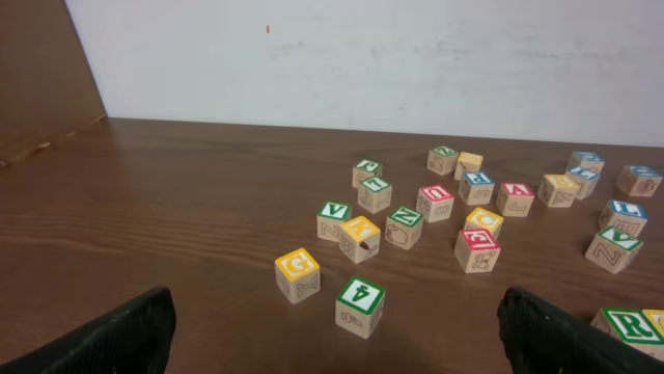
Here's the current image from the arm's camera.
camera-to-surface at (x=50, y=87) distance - 55.3 cm
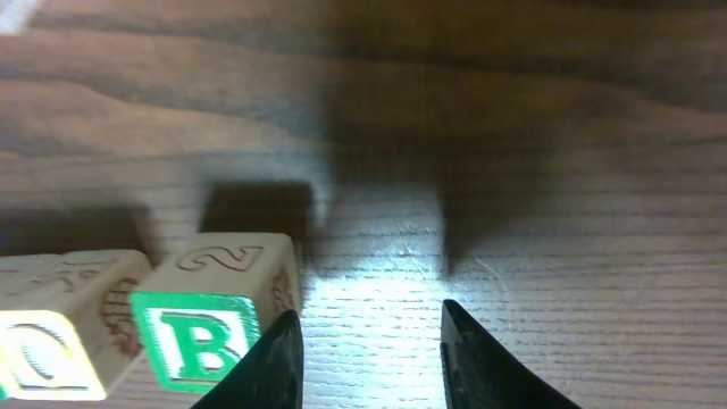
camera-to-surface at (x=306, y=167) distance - 9.8 cm
